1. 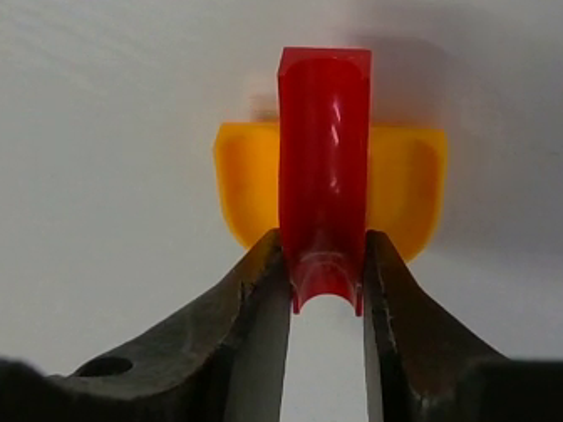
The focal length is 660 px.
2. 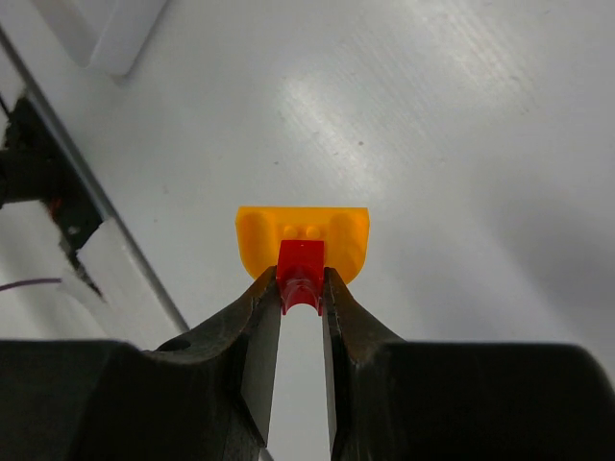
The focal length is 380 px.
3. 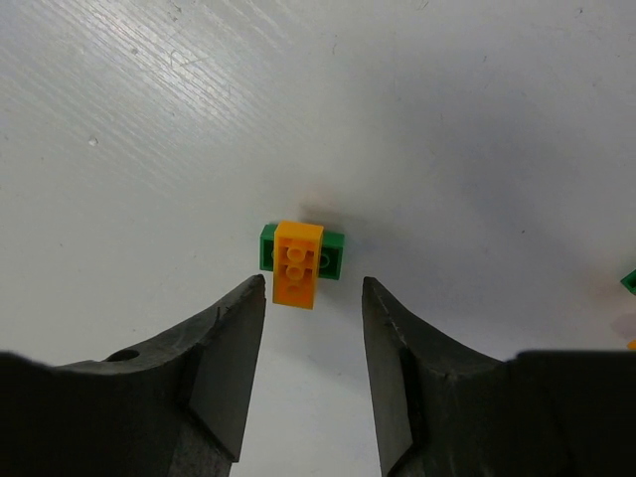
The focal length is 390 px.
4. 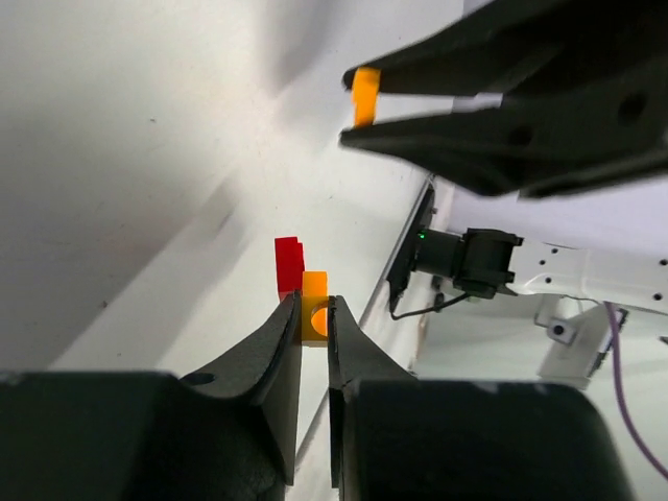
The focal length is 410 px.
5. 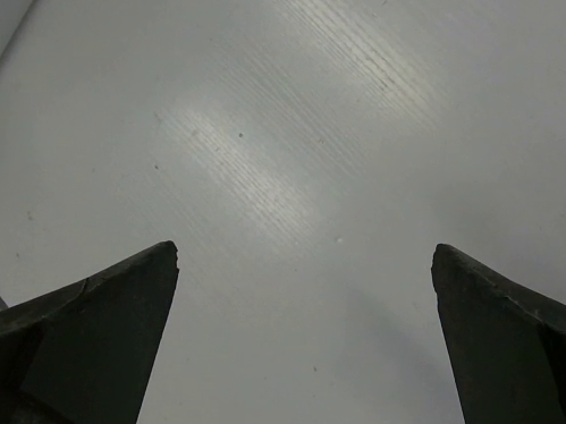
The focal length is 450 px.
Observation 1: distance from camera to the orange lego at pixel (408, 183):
13.5 centimeters
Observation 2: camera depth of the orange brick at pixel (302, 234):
13.7 centimeters
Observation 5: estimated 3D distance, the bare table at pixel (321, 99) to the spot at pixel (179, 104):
11.7 centimeters
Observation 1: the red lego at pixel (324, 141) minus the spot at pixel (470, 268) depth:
-4.3 centimeters
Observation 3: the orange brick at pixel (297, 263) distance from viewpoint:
14.0 centimeters
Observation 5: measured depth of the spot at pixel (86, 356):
9.9 centimeters
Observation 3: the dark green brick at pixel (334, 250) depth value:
15.2 centimeters
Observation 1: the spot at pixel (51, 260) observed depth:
19.4 centimeters
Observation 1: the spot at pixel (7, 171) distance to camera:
17.5 centimeters
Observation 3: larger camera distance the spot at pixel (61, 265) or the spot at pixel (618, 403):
the spot at pixel (61, 265)
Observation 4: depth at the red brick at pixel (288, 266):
16.2 centimeters
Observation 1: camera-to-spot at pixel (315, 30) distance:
13.2 centimeters
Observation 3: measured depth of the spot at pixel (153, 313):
18.8 centimeters
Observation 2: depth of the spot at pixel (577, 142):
22.8 centimeters
